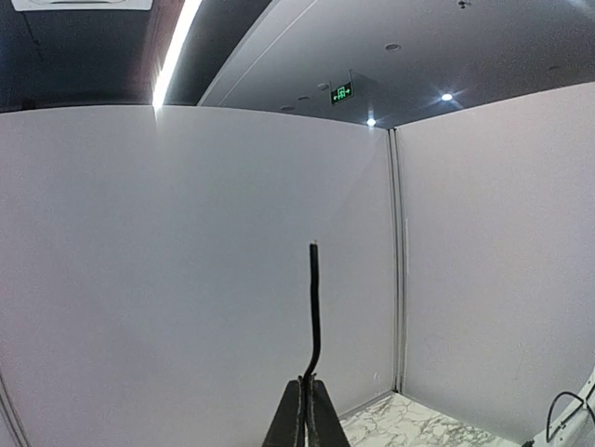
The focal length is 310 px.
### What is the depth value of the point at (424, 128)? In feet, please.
3.0 ft

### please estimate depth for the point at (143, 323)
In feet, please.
2.1 ft

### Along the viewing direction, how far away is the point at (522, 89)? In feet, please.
8.2 ft

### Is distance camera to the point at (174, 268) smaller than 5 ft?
yes

